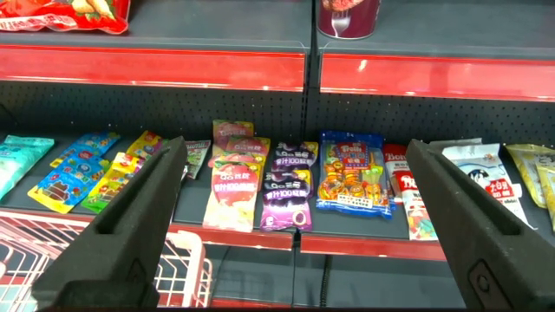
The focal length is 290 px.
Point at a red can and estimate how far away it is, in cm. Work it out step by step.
Position in the image: (348, 16)
Edges: (318, 19), (375, 19)
Apparent size = 375 − 318 = 57 px
Actual size ≈ 6.7 cm
Distance = focal length × actual size / apparent size = 290 × 6.7 / 57 = 34.1 cm
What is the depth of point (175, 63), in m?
0.363
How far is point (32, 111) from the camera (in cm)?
83.5
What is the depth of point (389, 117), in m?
0.737
